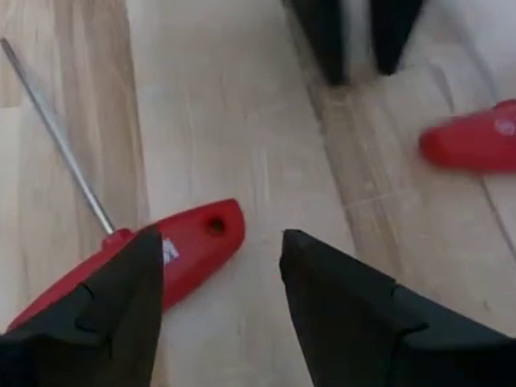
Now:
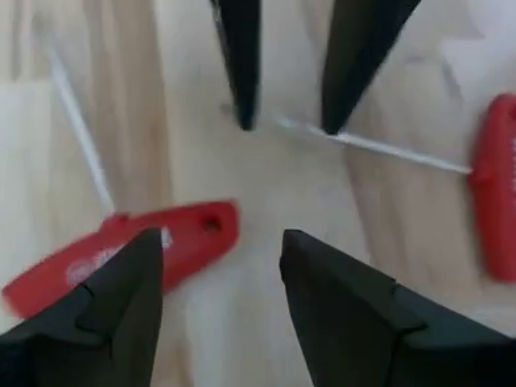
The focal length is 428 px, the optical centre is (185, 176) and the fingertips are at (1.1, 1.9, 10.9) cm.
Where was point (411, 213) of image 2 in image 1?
[403, 227]
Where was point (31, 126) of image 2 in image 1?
[1, 153]
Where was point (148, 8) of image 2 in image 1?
[122, 23]
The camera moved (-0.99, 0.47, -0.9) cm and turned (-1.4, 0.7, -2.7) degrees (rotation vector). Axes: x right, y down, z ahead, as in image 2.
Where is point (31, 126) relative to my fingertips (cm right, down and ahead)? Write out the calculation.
In image 1: (1, 153)
Lens distortion: small
With the camera's turn undone = (1, 153) rotated by (1.4, -0.7, 2.7) degrees = (-4, 134)
Parallax in x = -4 - 31 = -35 px
Pixels from centre = -4 - 185 = -189 px
Depth = (focal length * move right - pixels from centre * move ahead) / parallax = (428 * (-0.99) - (-189) * (-0.9)) / (-35) = (-423.72 - 170.1) / (-35) = -593.82 / (-35) = 17.0 cm
Right of the camera = (x - centre x) * depth / focal length = (31 - 185) * 17.0 / 428 = -6.1 cm
Down from the camera = (y - centre y) * depth / focal length = (126 - 176) * 17.0 / 428 = -2.0 cm
Offset = (right, down, depth) - fingertips = (-6.1, -2.0, 17.0) - (1.1, 1.9, 10.9) = (-7.2, -3.9, 6.1) cm
Between the fingers? no
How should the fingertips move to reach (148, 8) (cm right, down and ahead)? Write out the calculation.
In image 1: (122, 23)
Lens distortion: small
With the camera's turn undone = (122, 23) rotated by (1.4, -0.7, 2.7) degrees = (124, 8)
Parallax in x = 124 - 148 = -24 px
Pixels from centre = 124 - 185 = -61 px
Depth = (focal length * move right - pixels from centre * move ahead) / parallax = (428 * (-0.99) - (-61) * (-0.9)) / (-24) = (-423.72 - 54.9) / (-24) = -478.62 / (-24) = 19.9 cm
Right of the camera = (x - centre x) * depth / focal length = (148 - 185) * 19.9 / 428 = -1.7 cm
Down from the camera = (y - centre y) * depth / focal length = (8 - 176) * 19.9 / 428 = -7.8 cm
Offset = (right, down, depth) - fingertips = (-1.7, -7.8, 19.9) - (1.1, 1.9, 10.9) = (-2.8, -9.7, 9.0) cm
Between the fingers? no
